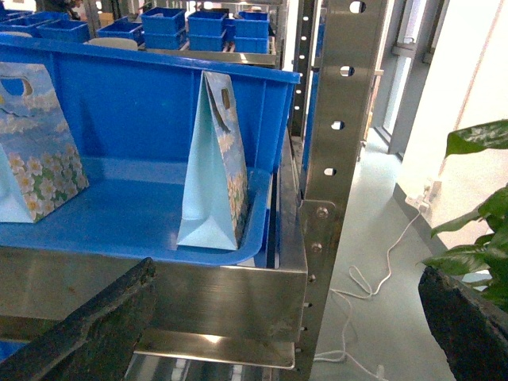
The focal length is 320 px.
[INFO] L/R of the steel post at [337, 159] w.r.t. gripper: right
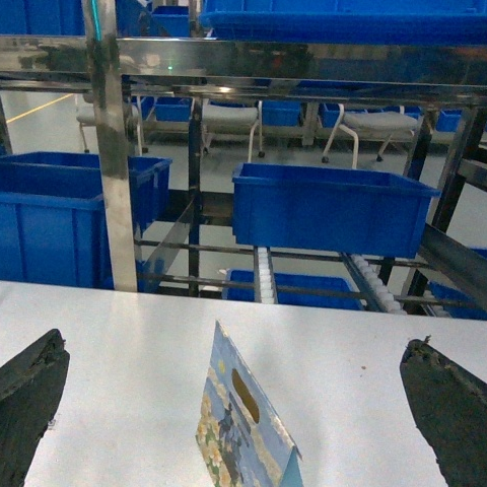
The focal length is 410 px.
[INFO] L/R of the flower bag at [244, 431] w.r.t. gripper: right
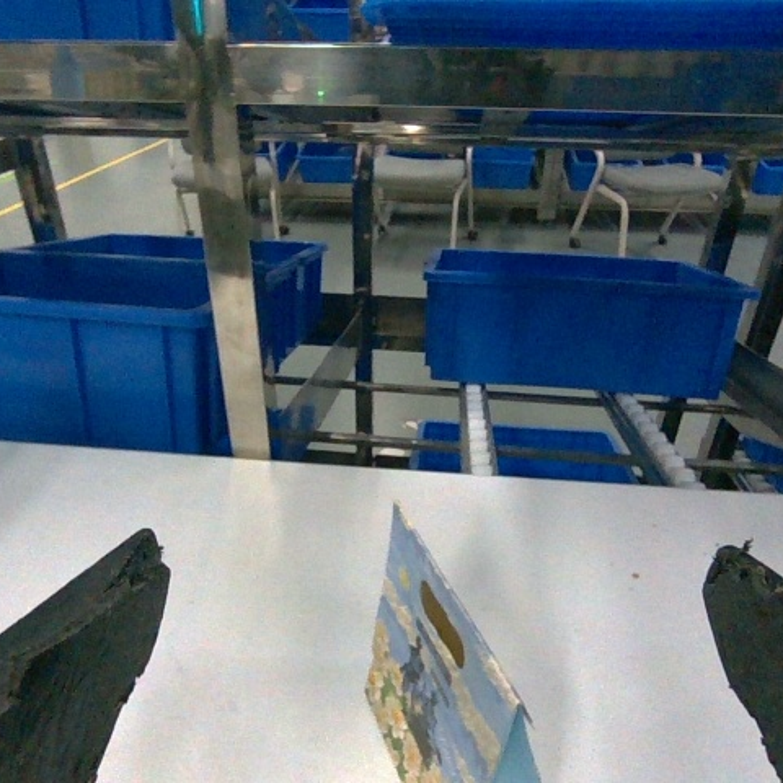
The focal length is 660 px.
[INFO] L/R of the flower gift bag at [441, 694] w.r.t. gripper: right
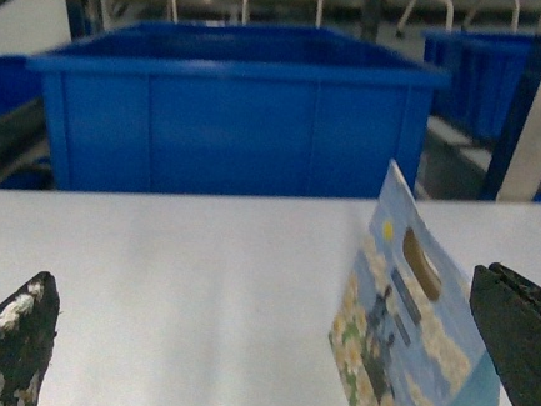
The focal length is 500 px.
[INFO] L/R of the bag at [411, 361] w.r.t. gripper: right
